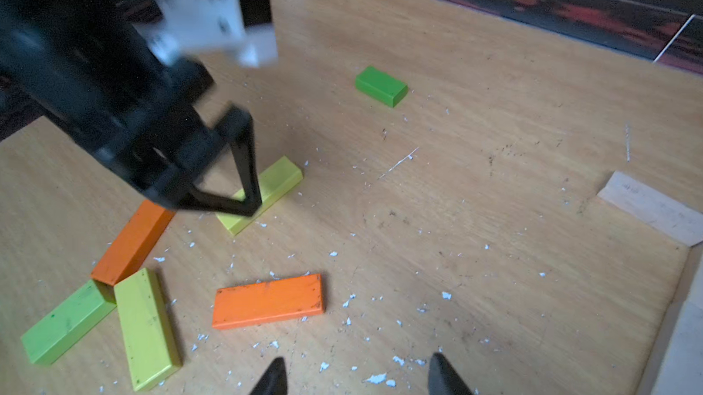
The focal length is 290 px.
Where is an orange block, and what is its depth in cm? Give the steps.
Pixel: (268, 301)
Edges: (213, 311), (323, 293)
Size in pixels = √((323 - 213)² + (311 - 293)²) = 111 px
Physical size ≈ 9.1 cm
Distance from the camera = focal length × physical size / size in pixels = 290 × 9.1 / 111 = 23.8 cm
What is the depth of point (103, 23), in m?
0.129
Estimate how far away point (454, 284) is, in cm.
24.6
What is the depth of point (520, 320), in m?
0.229
